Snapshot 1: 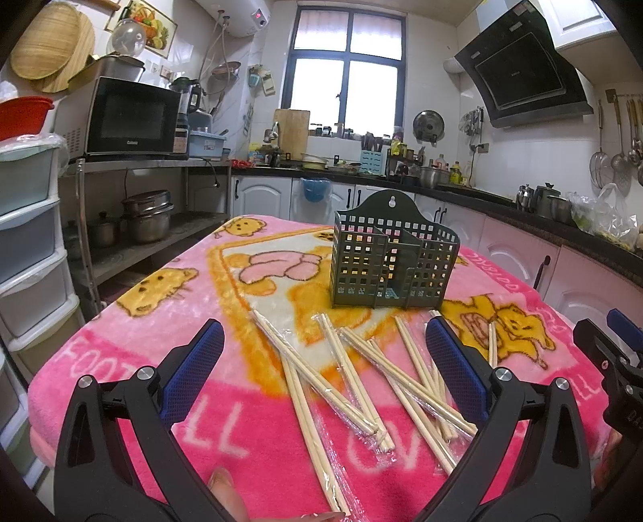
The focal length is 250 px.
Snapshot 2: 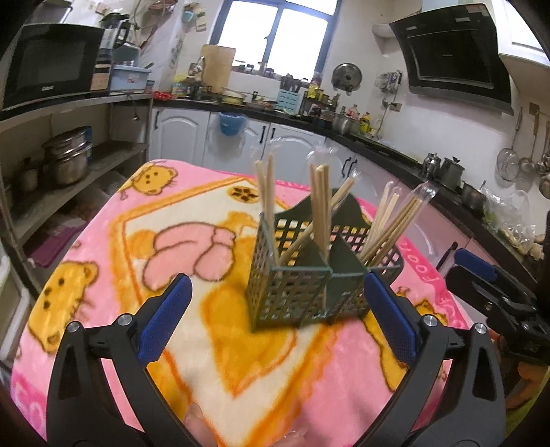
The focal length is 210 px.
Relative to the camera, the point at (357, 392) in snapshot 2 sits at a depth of 17 cm.
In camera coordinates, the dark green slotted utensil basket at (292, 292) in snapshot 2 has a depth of 20 cm.
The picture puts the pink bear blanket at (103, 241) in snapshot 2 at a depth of 27 cm.
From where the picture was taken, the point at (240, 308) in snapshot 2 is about 25 cm away.
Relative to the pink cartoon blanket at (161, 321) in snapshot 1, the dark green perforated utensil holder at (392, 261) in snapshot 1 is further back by 11 cm.
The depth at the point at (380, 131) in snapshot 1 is 200 cm.
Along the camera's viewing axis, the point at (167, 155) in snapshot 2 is 133 cm out.
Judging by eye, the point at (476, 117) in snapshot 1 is 148 cm from the camera.
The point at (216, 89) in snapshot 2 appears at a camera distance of 154 cm.
